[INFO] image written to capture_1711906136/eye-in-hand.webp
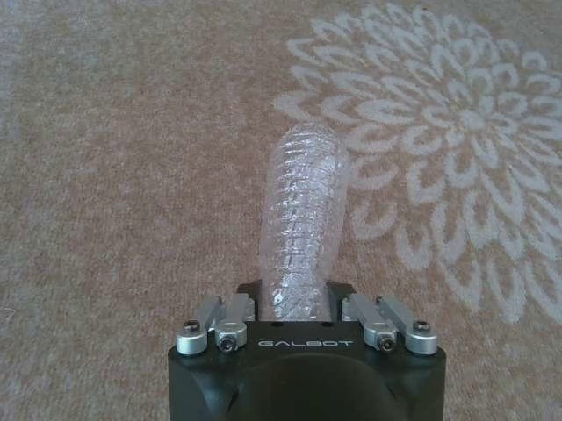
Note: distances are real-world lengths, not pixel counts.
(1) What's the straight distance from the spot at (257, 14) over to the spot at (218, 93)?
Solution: 14.8 centimetres
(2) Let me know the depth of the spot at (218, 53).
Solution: 36.6 centimetres
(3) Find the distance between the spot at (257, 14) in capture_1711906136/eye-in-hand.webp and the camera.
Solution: 41.4 centimetres
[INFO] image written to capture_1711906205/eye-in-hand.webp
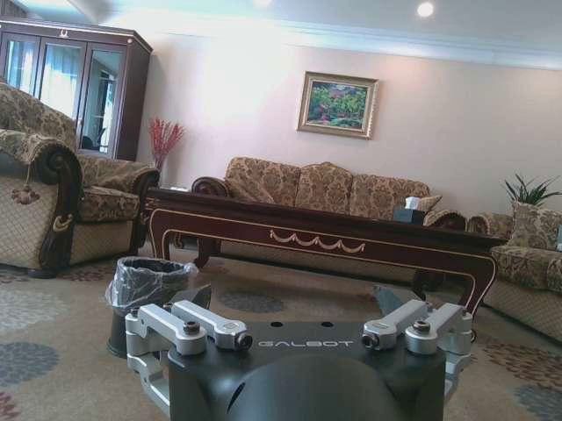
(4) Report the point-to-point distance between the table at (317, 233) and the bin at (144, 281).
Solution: 87.5 centimetres
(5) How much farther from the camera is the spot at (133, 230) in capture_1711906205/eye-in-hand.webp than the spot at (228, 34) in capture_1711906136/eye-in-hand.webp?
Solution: 202.6 centimetres
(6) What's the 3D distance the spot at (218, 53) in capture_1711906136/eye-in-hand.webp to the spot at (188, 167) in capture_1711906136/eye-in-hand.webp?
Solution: 15.3 centimetres
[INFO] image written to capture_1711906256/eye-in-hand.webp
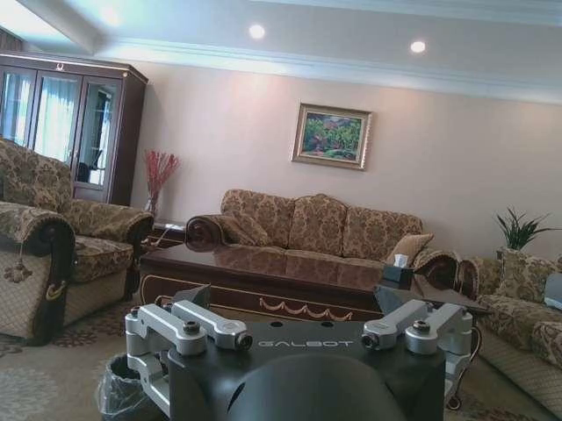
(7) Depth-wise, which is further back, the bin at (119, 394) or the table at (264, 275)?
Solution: the table
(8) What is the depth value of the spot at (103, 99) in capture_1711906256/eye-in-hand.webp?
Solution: 363.0 centimetres
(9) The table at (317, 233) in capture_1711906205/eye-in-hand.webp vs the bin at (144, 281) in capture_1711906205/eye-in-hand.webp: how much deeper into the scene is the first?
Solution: 64.8 centimetres
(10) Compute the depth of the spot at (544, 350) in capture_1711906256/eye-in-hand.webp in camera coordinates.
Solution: 166.5 centimetres
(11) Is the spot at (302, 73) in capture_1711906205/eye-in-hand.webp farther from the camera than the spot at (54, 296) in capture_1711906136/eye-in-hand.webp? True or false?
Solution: true
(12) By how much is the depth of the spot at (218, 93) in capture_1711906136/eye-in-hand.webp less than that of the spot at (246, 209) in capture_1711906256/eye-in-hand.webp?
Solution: 320.3 centimetres
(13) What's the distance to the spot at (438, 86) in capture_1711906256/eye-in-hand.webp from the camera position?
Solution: 366.3 centimetres
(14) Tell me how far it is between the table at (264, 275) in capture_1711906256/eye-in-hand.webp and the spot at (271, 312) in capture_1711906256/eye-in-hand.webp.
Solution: 20.0 centimetres
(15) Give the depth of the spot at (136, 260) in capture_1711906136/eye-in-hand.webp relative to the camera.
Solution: 24.4 centimetres
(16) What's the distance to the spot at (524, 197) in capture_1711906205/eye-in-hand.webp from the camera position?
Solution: 327.9 centimetres
